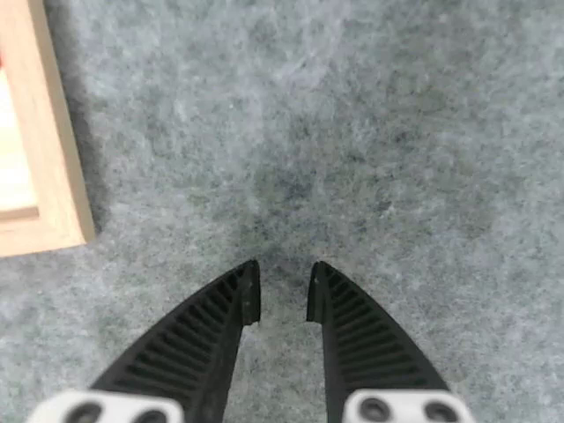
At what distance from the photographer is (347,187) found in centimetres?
12.4

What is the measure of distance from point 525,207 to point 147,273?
12.2 centimetres

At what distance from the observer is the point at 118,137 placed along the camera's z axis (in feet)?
0.386

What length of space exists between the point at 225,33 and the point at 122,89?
34 mm

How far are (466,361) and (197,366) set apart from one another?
0.317 feet

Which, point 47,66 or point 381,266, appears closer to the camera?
point 47,66

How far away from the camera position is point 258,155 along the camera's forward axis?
0.395 ft

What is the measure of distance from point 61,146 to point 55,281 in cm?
4.4

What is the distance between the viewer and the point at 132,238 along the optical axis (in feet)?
0.403

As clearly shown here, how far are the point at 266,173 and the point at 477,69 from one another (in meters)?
0.071

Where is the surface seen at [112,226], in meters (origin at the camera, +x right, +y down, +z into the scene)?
(-0.055, 0.005, 0.122)

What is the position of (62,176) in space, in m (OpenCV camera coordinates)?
(-0.063, -0.010, 0.109)

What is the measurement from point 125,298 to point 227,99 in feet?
0.229

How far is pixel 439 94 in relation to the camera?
12.1cm

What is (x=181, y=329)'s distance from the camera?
0.094 meters

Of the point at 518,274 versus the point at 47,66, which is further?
the point at 518,274

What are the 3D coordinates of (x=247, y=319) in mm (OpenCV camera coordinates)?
(-12, 30, 112)

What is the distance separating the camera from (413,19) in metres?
0.116

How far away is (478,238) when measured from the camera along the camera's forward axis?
0.423ft

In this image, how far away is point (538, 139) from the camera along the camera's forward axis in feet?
0.409
